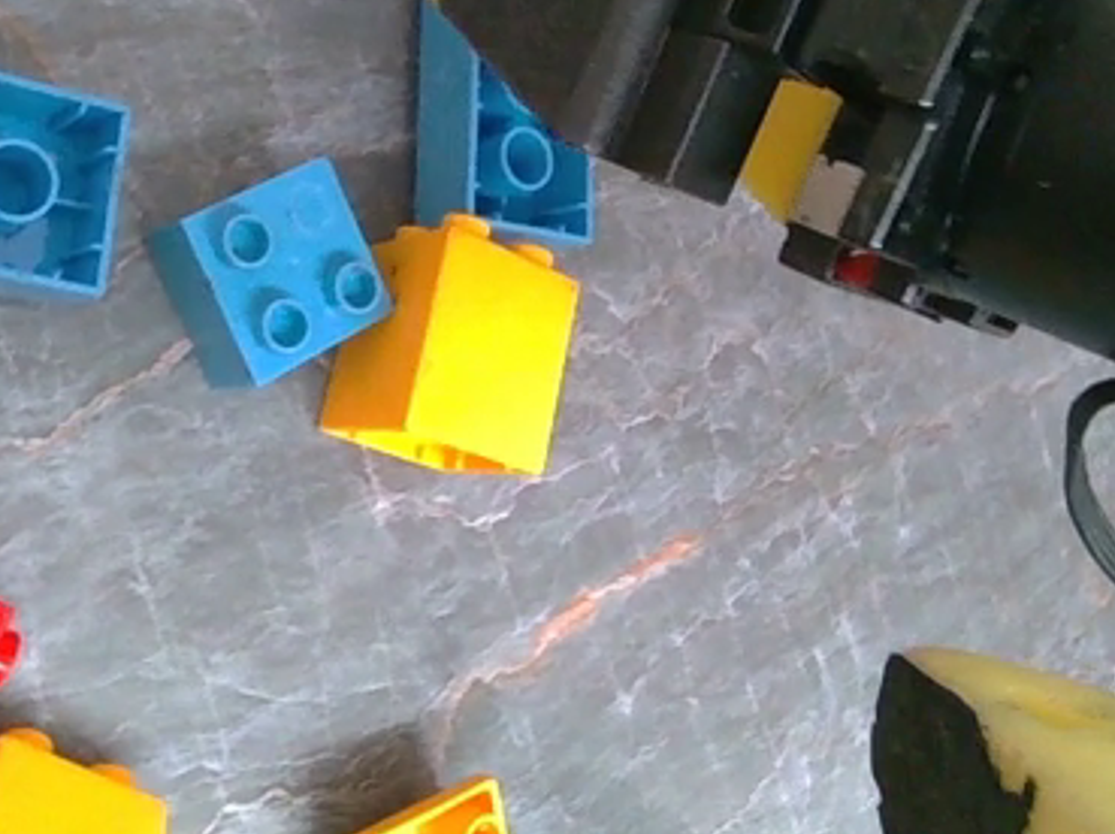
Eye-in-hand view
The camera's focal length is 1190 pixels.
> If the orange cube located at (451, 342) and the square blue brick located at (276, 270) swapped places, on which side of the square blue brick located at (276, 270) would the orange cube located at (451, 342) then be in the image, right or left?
Left
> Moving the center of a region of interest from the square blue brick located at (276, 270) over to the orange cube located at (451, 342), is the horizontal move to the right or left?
Right
